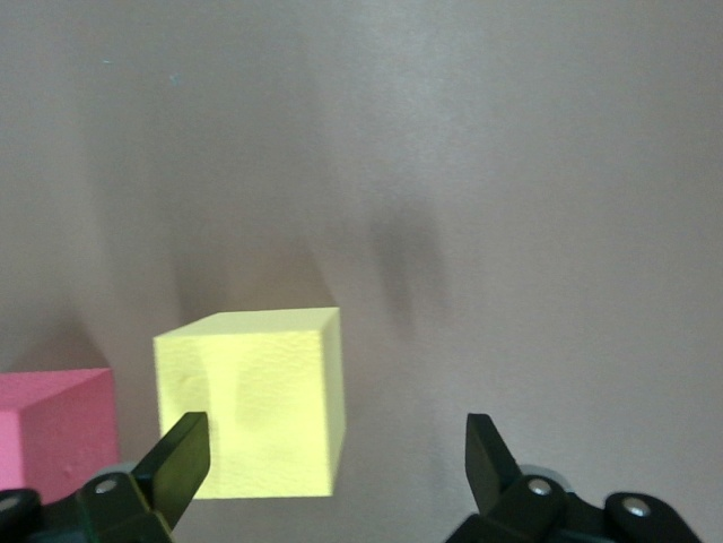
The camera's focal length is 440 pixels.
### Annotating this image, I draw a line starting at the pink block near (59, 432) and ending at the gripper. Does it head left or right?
Right.

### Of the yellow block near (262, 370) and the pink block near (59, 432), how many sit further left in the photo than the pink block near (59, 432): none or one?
None.

